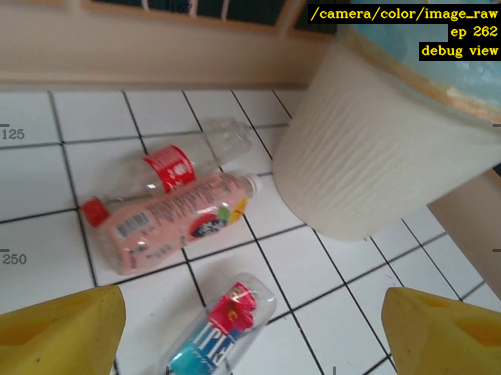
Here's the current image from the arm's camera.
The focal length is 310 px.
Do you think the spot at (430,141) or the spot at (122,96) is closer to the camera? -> The spot at (430,141).
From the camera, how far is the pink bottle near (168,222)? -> ~322 millimeters.
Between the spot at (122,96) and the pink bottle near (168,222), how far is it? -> ~267 millimeters.
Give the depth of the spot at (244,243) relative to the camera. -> ~411 millimeters.
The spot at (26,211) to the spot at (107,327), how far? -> ~320 millimeters.
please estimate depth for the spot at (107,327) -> ~84 millimeters.
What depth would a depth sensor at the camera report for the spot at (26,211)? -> ~333 millimeters.
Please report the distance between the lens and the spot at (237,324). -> ~292 millimeters.
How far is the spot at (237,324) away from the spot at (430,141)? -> ~255 millimeters.
